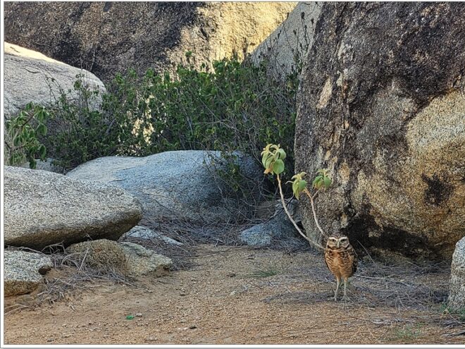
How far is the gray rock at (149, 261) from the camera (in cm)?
563.7
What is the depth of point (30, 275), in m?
4.883
